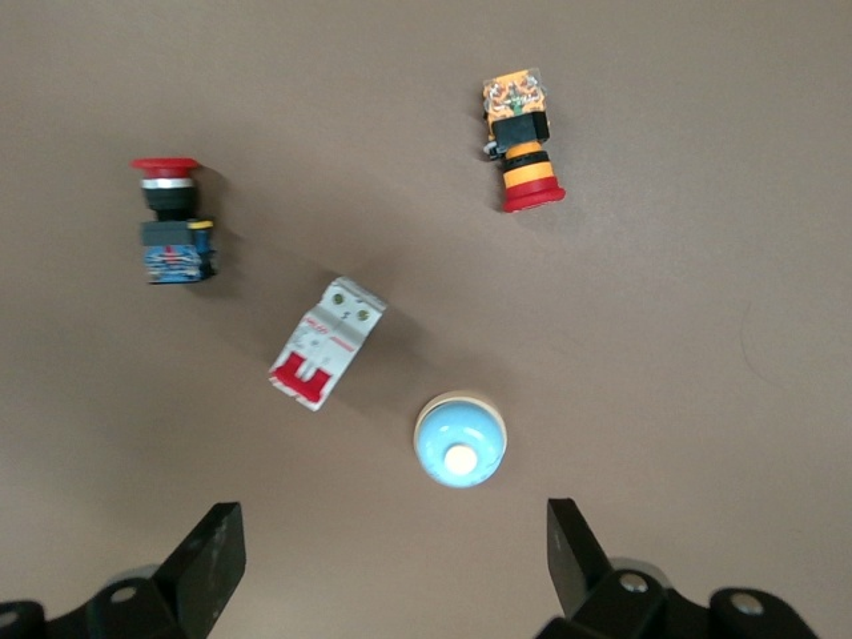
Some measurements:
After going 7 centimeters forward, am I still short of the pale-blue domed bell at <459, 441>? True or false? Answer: true
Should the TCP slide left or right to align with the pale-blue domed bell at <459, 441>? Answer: right
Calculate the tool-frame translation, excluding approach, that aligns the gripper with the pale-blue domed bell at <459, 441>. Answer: 3.2 centimeters to the right, 3.6 centimeters down
